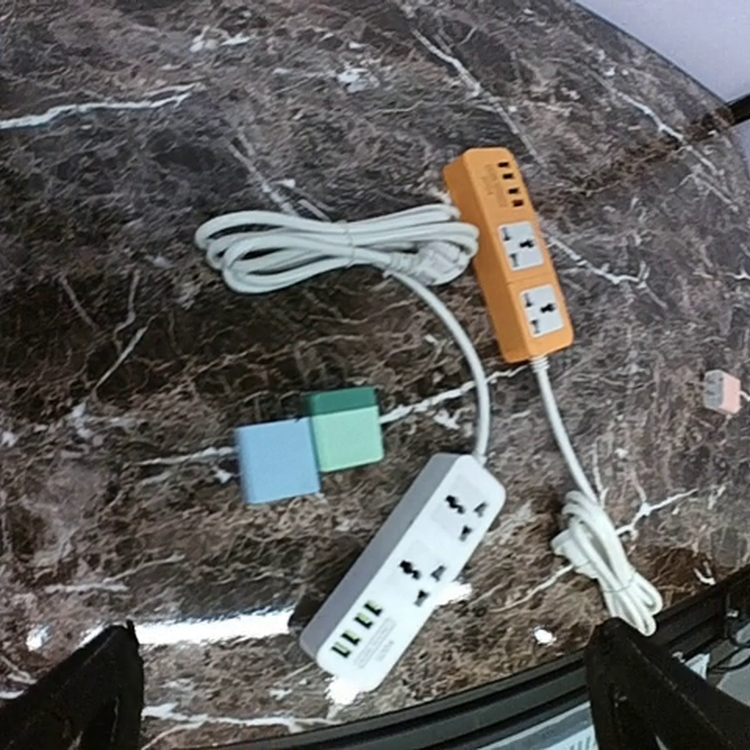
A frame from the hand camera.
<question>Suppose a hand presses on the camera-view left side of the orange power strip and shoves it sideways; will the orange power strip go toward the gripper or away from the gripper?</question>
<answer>away from the gripper</answer>
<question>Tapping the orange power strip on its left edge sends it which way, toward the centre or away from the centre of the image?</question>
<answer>away from the centre</answer>
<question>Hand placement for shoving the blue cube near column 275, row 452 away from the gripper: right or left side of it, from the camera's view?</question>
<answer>right</answer>
